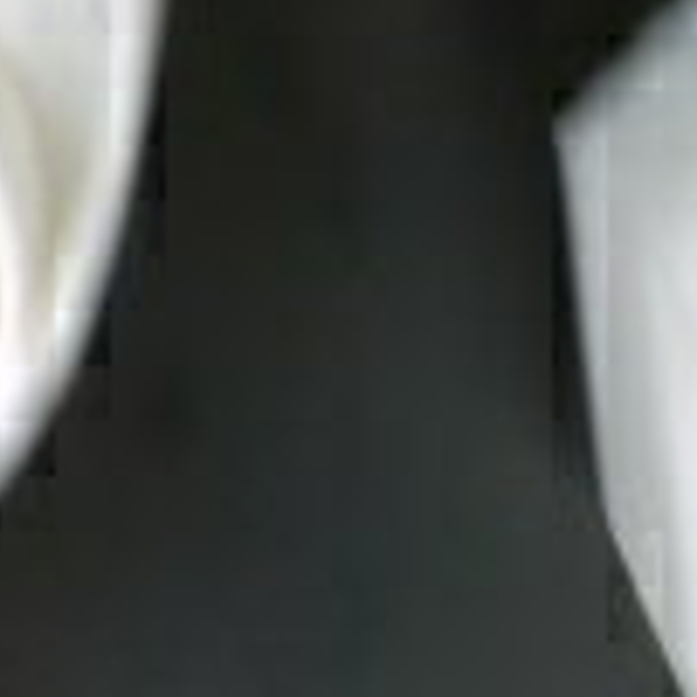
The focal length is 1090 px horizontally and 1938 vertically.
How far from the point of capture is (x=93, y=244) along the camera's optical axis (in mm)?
131

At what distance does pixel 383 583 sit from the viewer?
176 mm

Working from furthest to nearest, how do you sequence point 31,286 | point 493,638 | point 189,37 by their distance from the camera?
point 493,638
point 189,37
point 31,286

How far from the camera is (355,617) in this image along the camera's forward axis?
0.579ft

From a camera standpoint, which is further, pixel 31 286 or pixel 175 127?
pixel 175 127

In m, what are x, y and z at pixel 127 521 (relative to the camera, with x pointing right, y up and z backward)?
(-0.035, -0.015, -0.170)

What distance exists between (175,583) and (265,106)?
4.5 centimetres

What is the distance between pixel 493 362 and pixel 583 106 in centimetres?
2.6

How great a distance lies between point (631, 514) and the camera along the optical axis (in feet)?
0.522

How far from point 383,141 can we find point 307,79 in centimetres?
1.3

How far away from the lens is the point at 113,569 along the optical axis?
0.171 meters

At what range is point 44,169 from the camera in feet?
0.474

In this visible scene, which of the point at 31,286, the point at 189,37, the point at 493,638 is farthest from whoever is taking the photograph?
the point at 493,638

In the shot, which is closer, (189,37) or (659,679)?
(189,37)

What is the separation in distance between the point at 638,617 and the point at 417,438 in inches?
1.61

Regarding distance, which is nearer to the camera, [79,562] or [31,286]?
[31,286]

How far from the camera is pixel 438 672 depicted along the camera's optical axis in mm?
180

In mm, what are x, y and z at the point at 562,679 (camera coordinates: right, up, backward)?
(35, -31, -182)

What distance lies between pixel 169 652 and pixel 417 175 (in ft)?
0.192

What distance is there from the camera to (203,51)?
0.160 metres

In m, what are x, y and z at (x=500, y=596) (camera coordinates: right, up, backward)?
(0.025, -0.023, -0.178)

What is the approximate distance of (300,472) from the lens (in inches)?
6.76

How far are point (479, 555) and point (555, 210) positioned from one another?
3.3 cm
